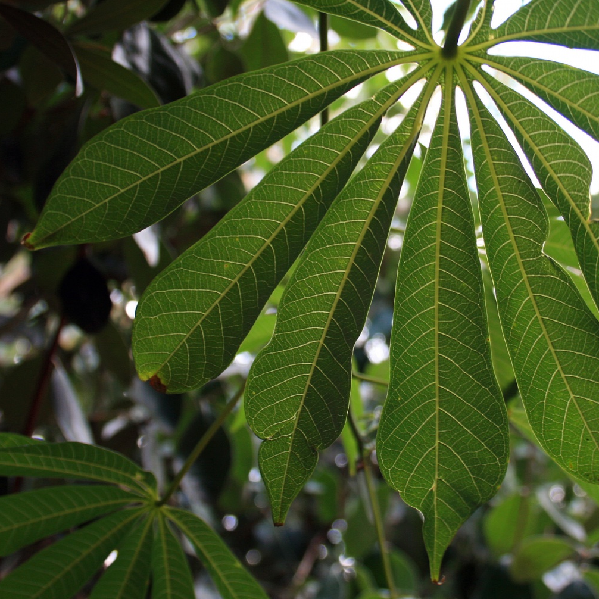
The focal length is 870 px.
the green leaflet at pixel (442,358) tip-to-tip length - 18.0 cm
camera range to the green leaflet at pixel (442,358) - 31.6 cm
